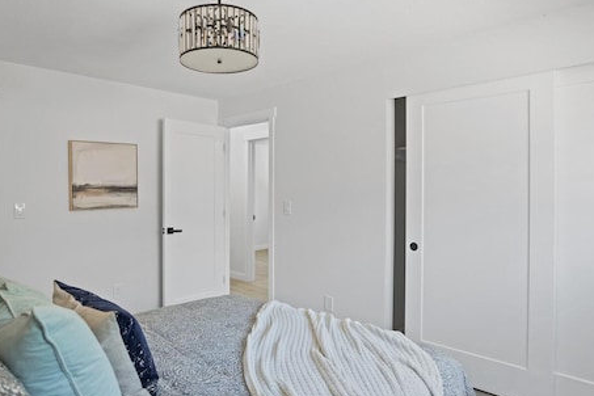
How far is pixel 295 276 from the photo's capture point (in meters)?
3.86

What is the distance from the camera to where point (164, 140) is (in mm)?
4054

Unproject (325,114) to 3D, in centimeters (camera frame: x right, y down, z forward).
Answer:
(25, -74, 364)

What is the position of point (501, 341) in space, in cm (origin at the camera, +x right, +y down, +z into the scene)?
(131, 93, 274)

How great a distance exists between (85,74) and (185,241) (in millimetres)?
1884

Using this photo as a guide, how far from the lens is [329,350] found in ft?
5.73

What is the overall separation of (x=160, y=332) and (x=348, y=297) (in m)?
1.86

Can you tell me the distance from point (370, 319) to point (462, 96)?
1813 millimetres

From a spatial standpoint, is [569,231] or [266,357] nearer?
[266,357]

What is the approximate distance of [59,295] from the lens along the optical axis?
1568 mm

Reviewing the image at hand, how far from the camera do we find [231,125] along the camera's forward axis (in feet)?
14.9

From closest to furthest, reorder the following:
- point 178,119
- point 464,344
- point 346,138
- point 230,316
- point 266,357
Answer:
1. point 266,357
2. point 230,316
3. point 464,344
4. point 346,138
5. point 178,119

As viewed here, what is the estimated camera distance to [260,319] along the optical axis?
84.3 inches

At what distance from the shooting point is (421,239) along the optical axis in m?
3.08

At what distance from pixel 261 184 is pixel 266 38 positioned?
4935 mm

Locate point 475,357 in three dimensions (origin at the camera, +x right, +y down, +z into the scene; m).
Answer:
(1.19, 1.07, 2.84)

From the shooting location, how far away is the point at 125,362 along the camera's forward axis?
48.2 inches

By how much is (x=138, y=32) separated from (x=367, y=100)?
1.81 metres

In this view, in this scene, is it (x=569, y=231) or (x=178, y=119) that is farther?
(x=178, y=119)

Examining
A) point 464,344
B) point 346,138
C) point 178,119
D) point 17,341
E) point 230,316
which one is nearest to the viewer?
point 17,341

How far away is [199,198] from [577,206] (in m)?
3.30

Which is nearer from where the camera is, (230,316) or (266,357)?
(266,357)

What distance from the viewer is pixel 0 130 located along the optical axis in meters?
3.13
